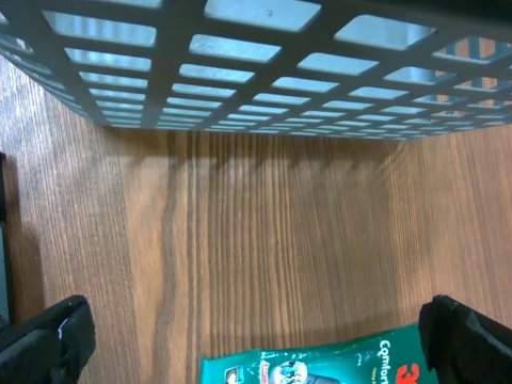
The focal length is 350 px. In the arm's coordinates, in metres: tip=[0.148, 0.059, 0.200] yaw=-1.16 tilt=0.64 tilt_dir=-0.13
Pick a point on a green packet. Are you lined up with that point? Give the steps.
Green packet: pixel (380, 358)
Spot straight below the gripper: (167, 251)
Error right in the image ≈ 0.207 m
Error up in the image ≈ -0.110 m
Image right, in the arm's axes = (cos(yaw), sin(yaw)) = (cos(-1.16), sin(-1.16)) = (0.399, -0.917)
Image up, in the arm's axes = (-sin(yaw), cos(yaw)) = (0.917, 0.399)
Move = error right × image right + error up × image up = 0.207 × (0.399, -0.917) + (-0.110) × (0.917, 0.399) = (-0.018, -0.234) m
Goal = tip + move = (0.148, 0.059) + (-0.018, -0.234) = (0.130, -0.175) m
Distance to move = √((-0.018)² + (-0.234)²) = 0.235 m
Lined up (within 0.02 m)? 0.235 ≥ 0.02, so no
